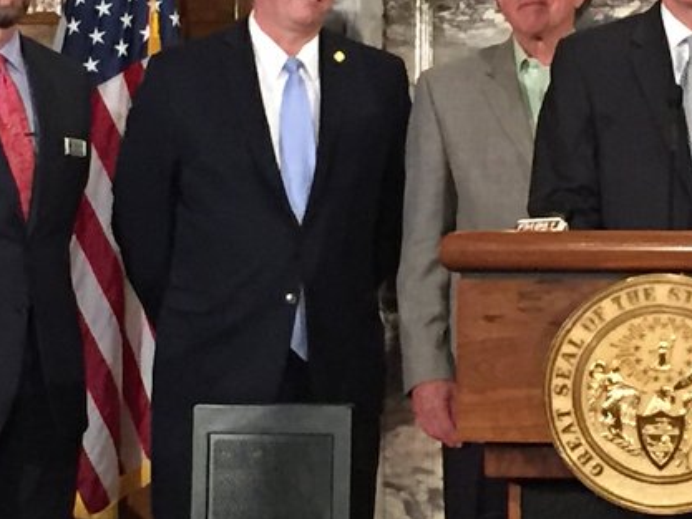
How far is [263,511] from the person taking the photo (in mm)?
3004

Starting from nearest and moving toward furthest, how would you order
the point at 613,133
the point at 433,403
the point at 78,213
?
the point at 613,133 < the point at 433,403 < the point at 78,213

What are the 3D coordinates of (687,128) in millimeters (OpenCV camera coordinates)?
(509, -195, 2976)

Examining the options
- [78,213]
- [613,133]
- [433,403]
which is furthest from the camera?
[78,213]

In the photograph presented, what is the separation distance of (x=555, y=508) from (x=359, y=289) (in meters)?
1.37

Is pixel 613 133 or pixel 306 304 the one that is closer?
pixel 613 133

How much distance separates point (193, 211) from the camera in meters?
3.97

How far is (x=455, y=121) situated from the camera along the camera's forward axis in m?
3.95

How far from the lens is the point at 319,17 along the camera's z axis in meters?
4.00

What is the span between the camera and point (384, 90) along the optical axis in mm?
4067

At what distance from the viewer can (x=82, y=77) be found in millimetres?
4345

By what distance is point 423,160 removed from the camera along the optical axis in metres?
3.96

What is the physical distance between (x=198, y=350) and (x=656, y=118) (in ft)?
4.14

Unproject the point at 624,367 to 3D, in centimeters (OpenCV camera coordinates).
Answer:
(35, 13, 250)

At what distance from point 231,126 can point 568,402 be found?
1.58 m

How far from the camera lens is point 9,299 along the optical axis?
4.04 metres

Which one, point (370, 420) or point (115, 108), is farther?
point (115, 108)

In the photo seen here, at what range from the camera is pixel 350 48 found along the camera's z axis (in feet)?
13.4

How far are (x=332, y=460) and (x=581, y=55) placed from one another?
28.4 inches

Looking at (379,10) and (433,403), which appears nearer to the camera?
(433,403)

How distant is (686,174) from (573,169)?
0.56ft

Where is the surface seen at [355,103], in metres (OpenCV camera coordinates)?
(0.02, -0.31, 4.00)

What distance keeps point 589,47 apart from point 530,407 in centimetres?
74
